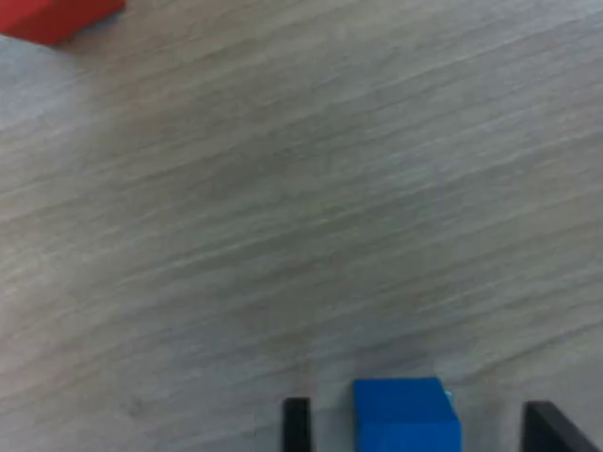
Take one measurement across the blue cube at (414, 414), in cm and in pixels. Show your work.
Physical size ≈ 2.5 cm
Endpoints: (356, 414), (455, 414)
Apparent size = 455 - 356 = 99 px
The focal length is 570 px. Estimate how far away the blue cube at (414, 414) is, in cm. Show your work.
Distance = focal length * physical size / apparent size = 570 * 2.5 / 99 = 14.4 cm
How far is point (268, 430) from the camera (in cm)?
17.6
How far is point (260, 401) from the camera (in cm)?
17.4
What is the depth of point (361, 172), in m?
0.16
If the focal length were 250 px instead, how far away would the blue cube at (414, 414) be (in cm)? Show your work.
Distance = focal length * physical size / apparent size = 250 * 2.5 / 99 = 6.3 cm
